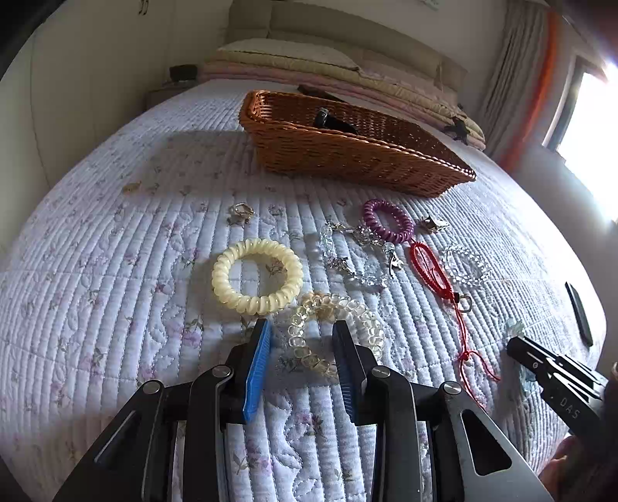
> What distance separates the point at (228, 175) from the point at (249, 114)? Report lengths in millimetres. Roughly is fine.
65 mm
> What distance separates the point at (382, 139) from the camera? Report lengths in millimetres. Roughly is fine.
343 mm from the camera.
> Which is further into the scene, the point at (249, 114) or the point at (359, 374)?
The point at (249, 114) is further.
